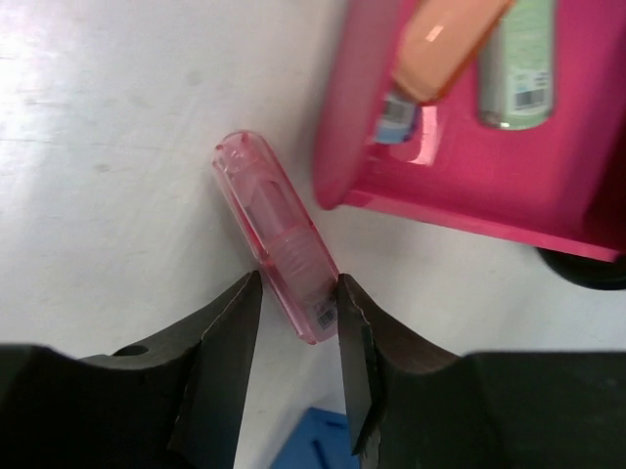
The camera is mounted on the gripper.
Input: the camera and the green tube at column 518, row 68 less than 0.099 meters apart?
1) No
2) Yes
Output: 1) No
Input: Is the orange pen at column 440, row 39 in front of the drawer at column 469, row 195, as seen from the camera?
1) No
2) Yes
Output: 2) Yes
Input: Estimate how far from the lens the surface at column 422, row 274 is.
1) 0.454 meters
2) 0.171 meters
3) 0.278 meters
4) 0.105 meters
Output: 2) 0.171 meters
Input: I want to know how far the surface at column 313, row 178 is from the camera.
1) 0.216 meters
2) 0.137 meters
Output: 2) 0.137 meters
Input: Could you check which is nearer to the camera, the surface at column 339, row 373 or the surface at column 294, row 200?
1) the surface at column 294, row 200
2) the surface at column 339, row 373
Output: 1) the surface at column 294, row 200
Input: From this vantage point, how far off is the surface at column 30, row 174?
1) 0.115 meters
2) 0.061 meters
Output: 1) 0.115 meters
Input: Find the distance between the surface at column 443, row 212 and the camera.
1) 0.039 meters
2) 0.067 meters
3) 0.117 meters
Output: 3) 0.117 meters
